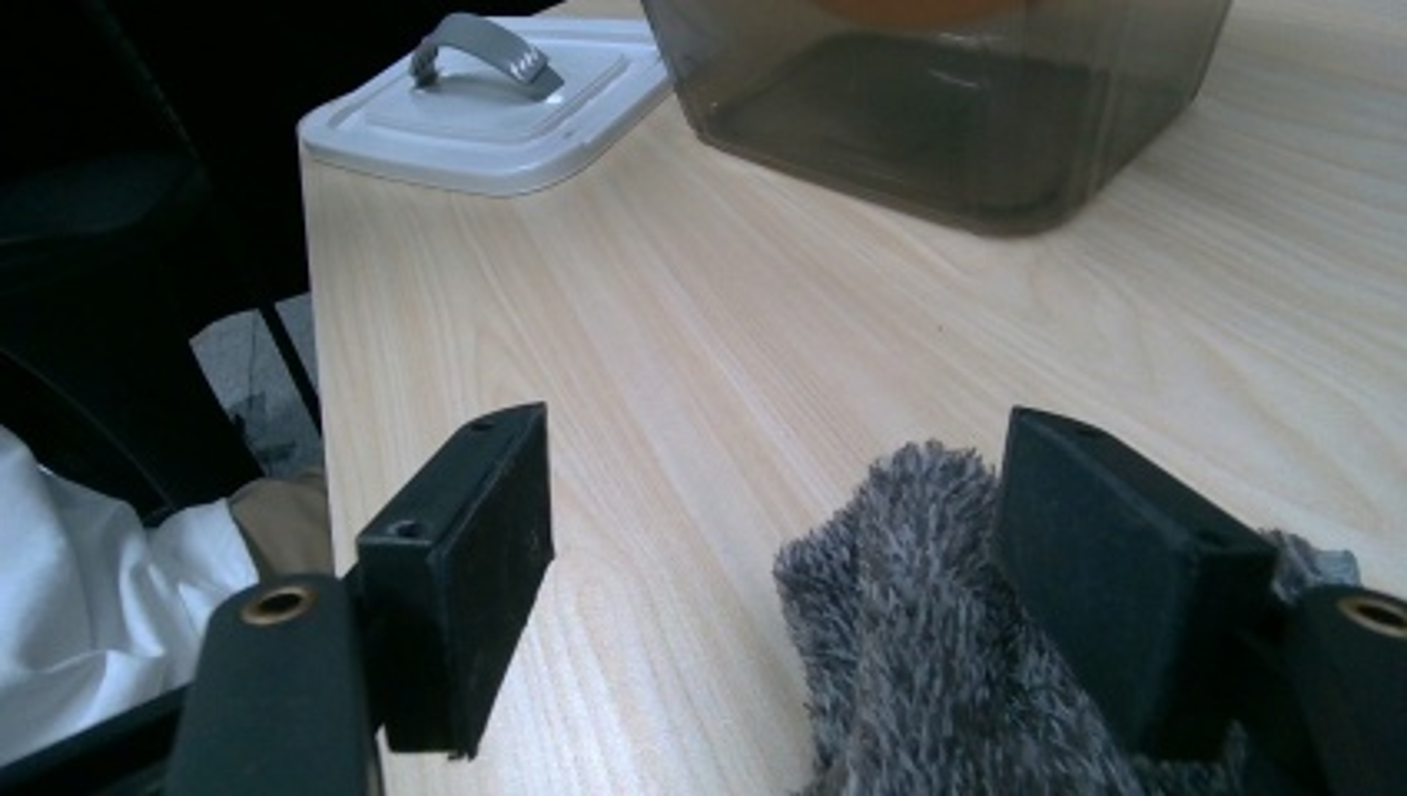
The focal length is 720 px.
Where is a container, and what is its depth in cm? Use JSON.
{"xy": [963, 107], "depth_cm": 23.0}
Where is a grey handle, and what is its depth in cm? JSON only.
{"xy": [466, 41], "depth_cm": 41.2}
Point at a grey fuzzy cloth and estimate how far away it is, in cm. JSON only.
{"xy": [950, 704], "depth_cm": 10.9}
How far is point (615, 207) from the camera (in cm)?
33.5
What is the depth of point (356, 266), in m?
0.356
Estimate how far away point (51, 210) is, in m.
0.374
